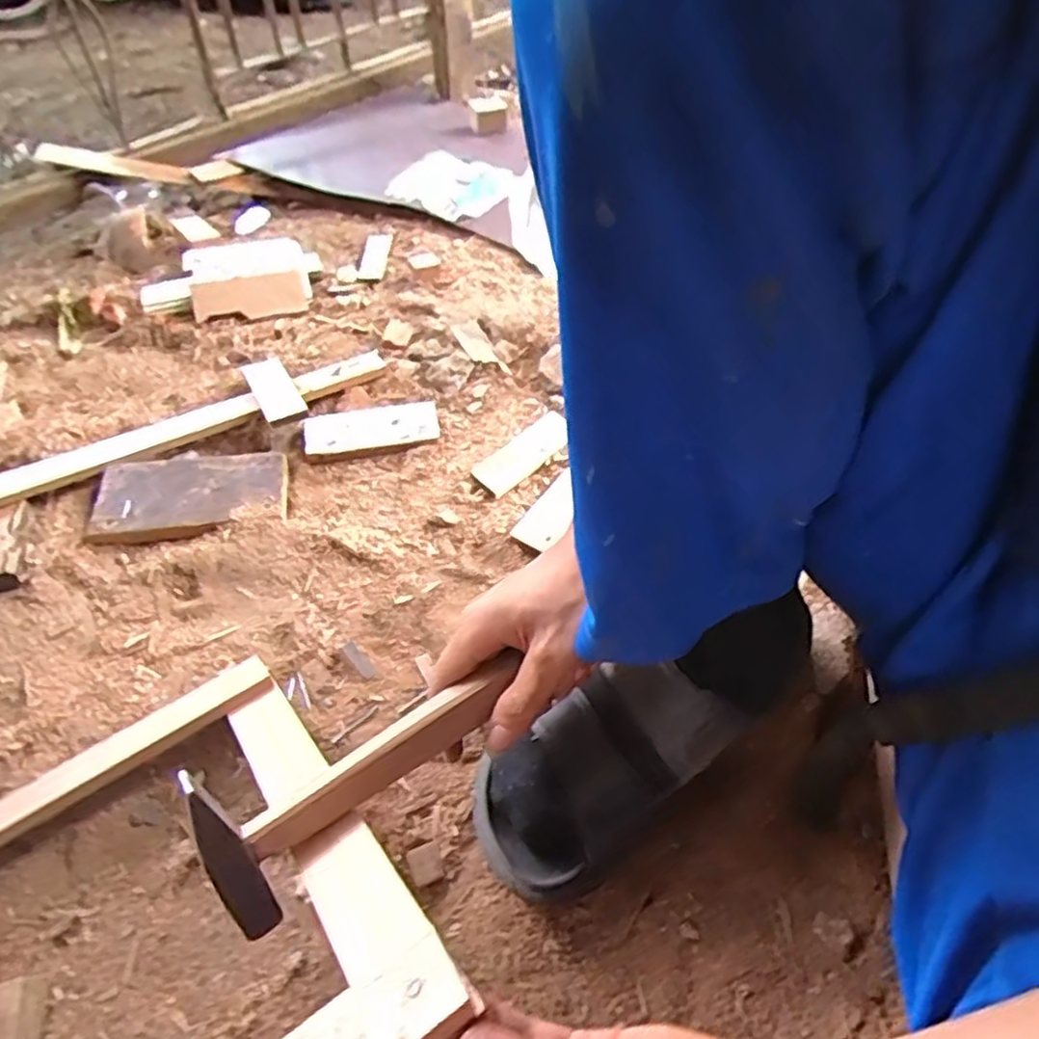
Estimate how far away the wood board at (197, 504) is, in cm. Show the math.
Edges: (92, 508), (287, 485)
Actual size: about 16.9 cm
Apparent size = sqrt((287 - 92)^2 + (508 - 485)^2) = 196 px
Focal length: about 690 px
Distance = focal length * actual size / apparent size = 690 * 16.9 / 196 = 59.5 cm
